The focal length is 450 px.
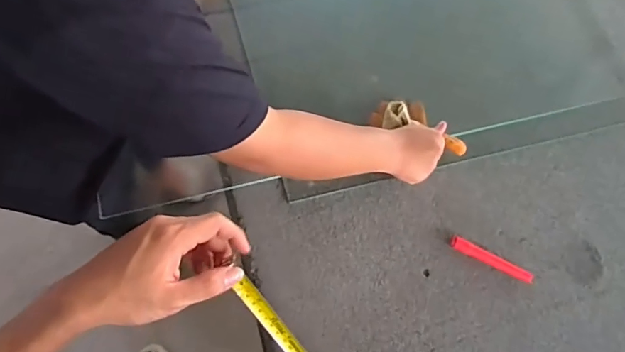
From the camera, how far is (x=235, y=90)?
1.669 ft

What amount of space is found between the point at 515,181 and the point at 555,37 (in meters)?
0.32

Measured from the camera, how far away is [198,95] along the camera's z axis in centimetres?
47.5

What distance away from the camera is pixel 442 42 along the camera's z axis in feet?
3.29

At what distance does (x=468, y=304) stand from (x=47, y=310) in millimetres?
583

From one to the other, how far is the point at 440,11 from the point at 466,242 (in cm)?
53.7

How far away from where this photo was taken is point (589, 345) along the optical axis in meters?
0.69

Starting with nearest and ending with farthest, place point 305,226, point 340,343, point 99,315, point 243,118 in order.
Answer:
point 99,315 < point 243,118 < point 340,343 < point 305,226

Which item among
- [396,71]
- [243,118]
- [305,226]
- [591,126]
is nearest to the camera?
[243,118]

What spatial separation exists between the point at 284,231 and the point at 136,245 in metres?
0.39

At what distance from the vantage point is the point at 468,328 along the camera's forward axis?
2.283 feet

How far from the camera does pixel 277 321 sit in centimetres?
43.4

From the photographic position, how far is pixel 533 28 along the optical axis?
915 millimetres

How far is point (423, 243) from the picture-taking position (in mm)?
745

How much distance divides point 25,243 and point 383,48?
1348mm

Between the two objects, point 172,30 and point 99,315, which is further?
point 172,30

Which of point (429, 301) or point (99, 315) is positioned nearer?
point (99, 315)

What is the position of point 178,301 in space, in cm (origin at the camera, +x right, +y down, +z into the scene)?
(-10.9, 10.2, 37.0)

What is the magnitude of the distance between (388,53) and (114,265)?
2.722 feet

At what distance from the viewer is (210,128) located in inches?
19.80

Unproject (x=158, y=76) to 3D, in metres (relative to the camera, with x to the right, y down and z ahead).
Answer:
(-0.151, -0.097, 0.442)

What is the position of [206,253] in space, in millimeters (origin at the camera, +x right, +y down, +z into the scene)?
(-100, 72, 426)

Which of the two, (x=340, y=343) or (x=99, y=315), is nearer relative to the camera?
(x=99, y=315)
